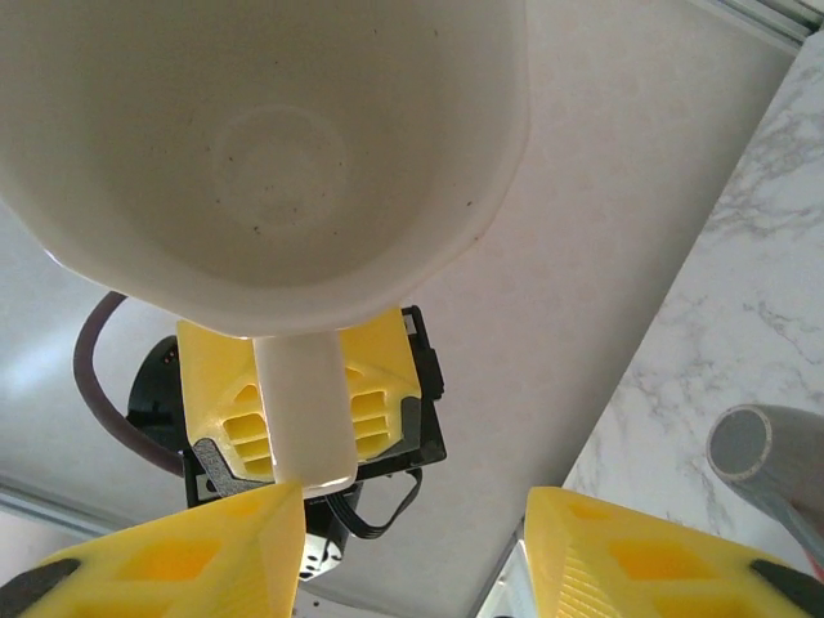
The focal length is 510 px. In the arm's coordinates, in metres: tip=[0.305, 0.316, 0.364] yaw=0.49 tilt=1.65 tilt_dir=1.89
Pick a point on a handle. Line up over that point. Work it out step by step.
Handle: at (301, 376)
Spot straight below the gripper: (414, 508)
Gap right in the picture ~ 0.014 m (as if seen from straight overhead; perspective puts the point's pixel left of the landing spot)
Gap up in the picture ~ 0.003 m
Picture right, in the arm's axes = (cos(yaw), sin(yaw)) = (cos(0.49), sin(0.49)) = (0.882, 0.471)
Picture up, in the arm's axes = (-sin(yaw), cos(yaw)) = (-0.471, 0.882)
Move = gap right * picture right + gap up * picture up = 0.014 * (0.882, 0.471) + 0.003 * (-0.471, 0.882) = (0.011, 0.009) m
Goal = tip + move = (0.305, 0.316) + (0.011, 0.009) = (0.316, 0.325) m
Length of the move = sqrt(0.011**2 + 0.009**2) = 0.014 m
Lined up before moving (within 0.02 m)? 0.014 < 0.02, so yes
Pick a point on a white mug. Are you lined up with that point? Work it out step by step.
White mug: at (262, 168)
Spot straight below the gripper: (414, 508)
Gap right in the picture ~ 0.037 m (as if seen from straight overhead; perspective puts the point's pixel left of the landing spot)
Gap up in the picture ~ 0.081 m
Picture right, in the arm's axes = (cos(yaw), sin(yaw)) = (cos(0.49), sin(0.49)) = (0.882, 0.471)
Picture up, in the arm's axes = (-sin(yaw), cos(yaw)) = (-0.471, 0.882)
Move = gap right * picture right + gap up * picture up = 0.037 * (0.882, 0.471) + 0.081 * (-0.471, 0.882) = (-0.006, 0.089) m
Goal = tip + move = (0.305, 0.316) + (-0.006, 0.089) = (0.299, 0.405) m
Length of the move = sqrt((-0.006)**2 + 0.089**2) = 0.089 m
Lined up (within 0.02 m)? 0.089 >= 0.02, so no
